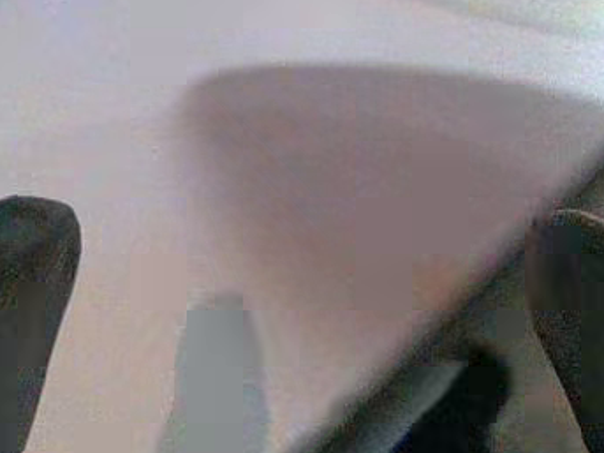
**depth of the spot at pixel (293, 386)
a. 5.2 centimeters b. 14.0 centimeters c. 3.1 centimeters d. 8.5 centimeters**
b

**I'm trying to tell which is farther from the camera, the spot at pixel (127, 141) or the spot at pixel (50, 237).
a. the spot at pixel (127, 141) b. the spot at pixel (50, 237)**
a

**What's the camera's distance to the spot at pixel (497, 51)?
a. 20.4 centimeters b. 36.5 centimeters**
a

**what depth is the spot at pixel (559, 319) at
a. 6.1 centimeters b. 25.3 centimeters c. 9.8 centimeters d. 15.7 centimeters**
c

**What is the true 3D distance from the spot at pixel (127, 141) to the spot at pixel (293, 386)?
a. 6.6 centimeters b. 10.8 centimeters**
b

**Along the viewing direction, how far away is the spot at pixel (291, 286)?
a. 15.8 centimeters b. 33.5 centimeters**
a

**What distance separates the spot at pixel (407, 37) from the camera?
a. 42.3 centimeters b. 22.0 centimeters**
b

**Let me check the distance from the spot at pixel (50, 237) to the spot at pixel (291, 286).
a. 16.4 centimeters b. 1.7 centimeters c. 3.6 centimeters d. 7.7 centimeters**
d

